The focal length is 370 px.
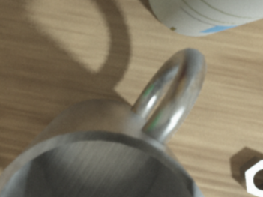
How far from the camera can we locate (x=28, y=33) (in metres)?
0.20

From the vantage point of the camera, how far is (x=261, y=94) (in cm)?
21.7

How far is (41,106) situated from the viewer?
20.9 cm

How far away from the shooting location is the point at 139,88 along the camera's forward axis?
21.2cm

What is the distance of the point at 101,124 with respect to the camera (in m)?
0.12

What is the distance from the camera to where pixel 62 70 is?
0.21 meters

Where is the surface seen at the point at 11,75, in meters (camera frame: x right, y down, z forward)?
(-0.068, -0.013, 0.206)

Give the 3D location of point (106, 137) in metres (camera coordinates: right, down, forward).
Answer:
(-0.007, 0.012, 0.108)

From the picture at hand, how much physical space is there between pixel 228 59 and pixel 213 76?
0.01 meters

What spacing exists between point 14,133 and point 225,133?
121mm

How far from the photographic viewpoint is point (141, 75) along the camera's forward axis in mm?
211

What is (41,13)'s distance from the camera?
20.4cm

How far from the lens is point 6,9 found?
0.20 meters

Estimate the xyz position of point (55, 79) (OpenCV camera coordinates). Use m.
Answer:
(-0.043, -0.011, 0.208)
